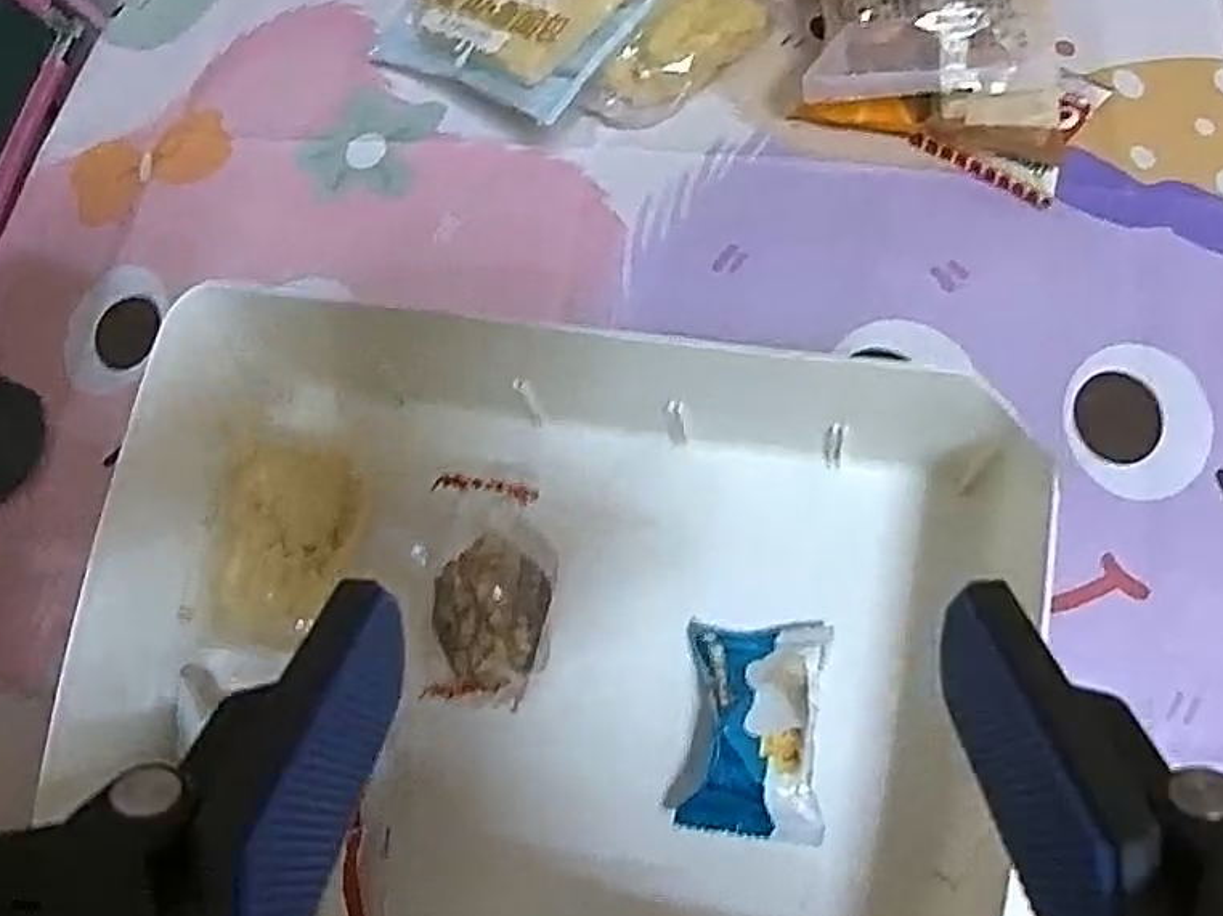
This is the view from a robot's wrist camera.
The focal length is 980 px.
[request] If every pixel's x were replaced by width minus x, which side would the white tray near (878,855) land on, left or right?
[reply] left
[request] Spin the picture half a turn in its own plane. Which side of the blue-and-white packet near (750,727) is the yellow cake packet near (284,518) on then, right or left?
[reply] right
[request] The gripper is over the blue-and-white packet near (750,727) and must go to the brown biscuit packet near (488,599). Which way across the image should it move, left or right?
[reply] left
[request] Which of the blue-and-white packet near (750,727) or the yellow cake packet near (284,518) has the larger y coordinate if y increases upward in the image?
[reply] the yellow cake packet
